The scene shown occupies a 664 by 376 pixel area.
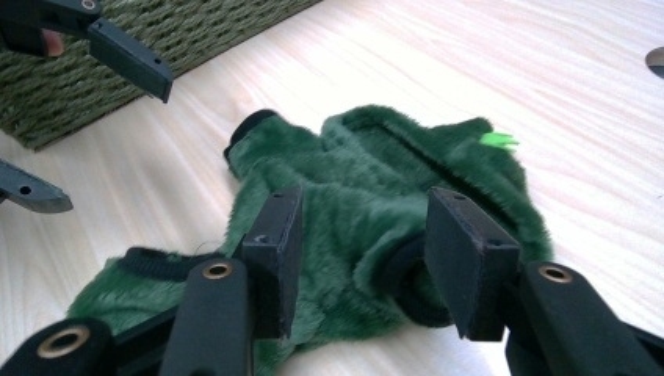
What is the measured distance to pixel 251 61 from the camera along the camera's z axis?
0.315 metres

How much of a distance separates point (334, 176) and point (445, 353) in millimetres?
105

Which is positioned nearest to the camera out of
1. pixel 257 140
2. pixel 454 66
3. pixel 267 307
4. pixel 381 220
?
pixel 267 307

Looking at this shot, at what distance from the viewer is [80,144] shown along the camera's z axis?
28.0cm

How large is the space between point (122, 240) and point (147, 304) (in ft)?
0.375

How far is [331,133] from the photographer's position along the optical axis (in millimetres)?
215

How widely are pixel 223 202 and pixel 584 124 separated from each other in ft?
0.838

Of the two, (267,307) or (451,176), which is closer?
(267,307)

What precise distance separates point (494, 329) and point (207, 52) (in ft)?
1.076

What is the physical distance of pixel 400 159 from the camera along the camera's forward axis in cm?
20.2

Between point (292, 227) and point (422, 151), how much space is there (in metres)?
0.130

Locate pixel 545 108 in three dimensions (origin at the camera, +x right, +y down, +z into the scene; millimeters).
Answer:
(156, -57, 246)

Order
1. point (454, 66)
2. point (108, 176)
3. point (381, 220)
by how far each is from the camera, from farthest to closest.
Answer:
point (454, 66), point (108, 176), point (381, 220)

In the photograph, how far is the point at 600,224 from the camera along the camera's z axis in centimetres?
19.4

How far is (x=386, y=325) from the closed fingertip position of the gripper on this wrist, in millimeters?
80

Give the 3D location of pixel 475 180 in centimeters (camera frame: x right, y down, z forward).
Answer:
(7.1, -0.3, 16.9)

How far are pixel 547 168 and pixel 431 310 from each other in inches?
5.44

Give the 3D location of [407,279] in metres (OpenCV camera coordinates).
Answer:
(0.033, 0.039, 0.145)

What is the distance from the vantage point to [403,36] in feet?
1.025

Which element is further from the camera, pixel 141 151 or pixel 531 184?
pixel 141 151

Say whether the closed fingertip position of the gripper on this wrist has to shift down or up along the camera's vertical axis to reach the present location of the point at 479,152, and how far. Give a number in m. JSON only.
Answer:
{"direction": "up", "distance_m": 0.024}

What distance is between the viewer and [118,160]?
26.4 centimetres

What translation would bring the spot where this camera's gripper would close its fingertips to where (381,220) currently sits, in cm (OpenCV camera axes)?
(1.3, 0.8, 3.9)

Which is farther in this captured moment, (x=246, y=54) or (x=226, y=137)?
(x=246, y=54)

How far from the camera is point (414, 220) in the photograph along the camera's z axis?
145 mm

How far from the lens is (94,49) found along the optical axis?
0.165m

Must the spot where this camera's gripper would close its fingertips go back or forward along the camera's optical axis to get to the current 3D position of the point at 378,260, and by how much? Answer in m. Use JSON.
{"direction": "forward", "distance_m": 0.034}
